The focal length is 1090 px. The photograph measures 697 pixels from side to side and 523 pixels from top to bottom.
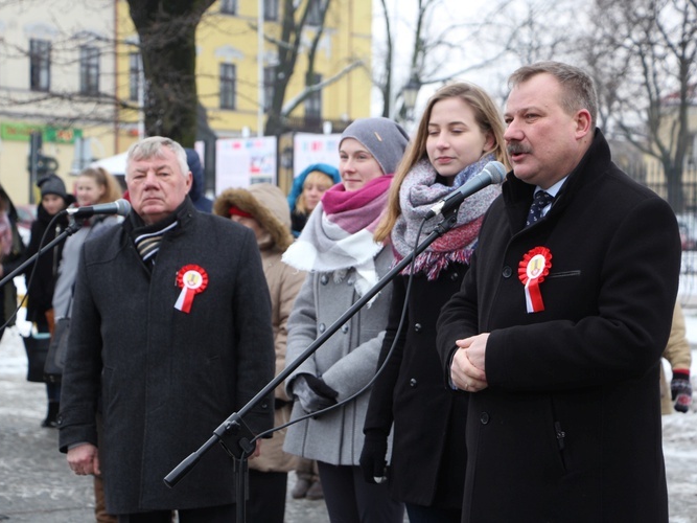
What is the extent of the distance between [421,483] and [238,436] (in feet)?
2.33

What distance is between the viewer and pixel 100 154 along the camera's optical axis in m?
46.1

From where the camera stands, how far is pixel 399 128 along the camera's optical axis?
4657 mm

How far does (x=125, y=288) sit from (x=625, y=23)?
929 inches

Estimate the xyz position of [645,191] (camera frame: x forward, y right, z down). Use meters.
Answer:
(2.83, 0.77, -0.18)

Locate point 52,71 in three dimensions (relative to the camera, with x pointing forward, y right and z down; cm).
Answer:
(4712, -1279, -820)

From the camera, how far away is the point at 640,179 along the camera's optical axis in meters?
20.8

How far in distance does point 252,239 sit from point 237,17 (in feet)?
146

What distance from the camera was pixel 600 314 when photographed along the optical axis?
2.74m

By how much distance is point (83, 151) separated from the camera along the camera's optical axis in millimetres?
44787

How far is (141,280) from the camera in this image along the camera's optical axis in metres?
4.15

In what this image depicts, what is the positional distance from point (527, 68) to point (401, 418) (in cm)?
135

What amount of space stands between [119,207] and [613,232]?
216 centimetres

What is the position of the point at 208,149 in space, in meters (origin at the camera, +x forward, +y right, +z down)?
(31.87, -4.09, -3.28)

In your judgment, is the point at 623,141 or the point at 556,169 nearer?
the point at 556,169

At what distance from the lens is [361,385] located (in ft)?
13.6

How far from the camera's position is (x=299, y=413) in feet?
14.2

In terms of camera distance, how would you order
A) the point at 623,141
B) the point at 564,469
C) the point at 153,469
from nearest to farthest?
the point at 564,469 < the point at 153,469 < the point at 623,141

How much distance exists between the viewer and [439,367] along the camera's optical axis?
12.2 ft

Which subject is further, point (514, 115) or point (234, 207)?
point (234, 207)

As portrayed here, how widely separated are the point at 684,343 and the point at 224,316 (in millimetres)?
3137

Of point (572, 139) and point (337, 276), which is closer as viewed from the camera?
point (572, 139)

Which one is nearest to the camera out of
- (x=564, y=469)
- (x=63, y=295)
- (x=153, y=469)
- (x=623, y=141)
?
(x=564, y=469)
